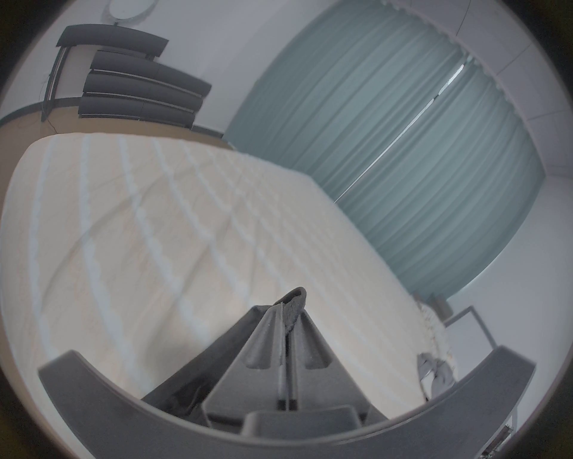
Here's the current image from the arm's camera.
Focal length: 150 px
Question: how far away is the spot at (350, 273) from the camera in this shot
Answer in inches. A rough figure will do. Digits only.
Answer: 19

Question: If you measured from the camera, how much farther would the spot at (265, 116) be than the spot at (402, 289)? Answer in inches. A rough figure will do. Digits only.
Answer: 21

Question: farther from camera: the spot at (300, 112) than the spot at (211, 277)?
Answer: yes

Question: distance from camera to the spot at (369, 111)? Answer in inches. A rough figure will do. Digits only.
Answer: 42

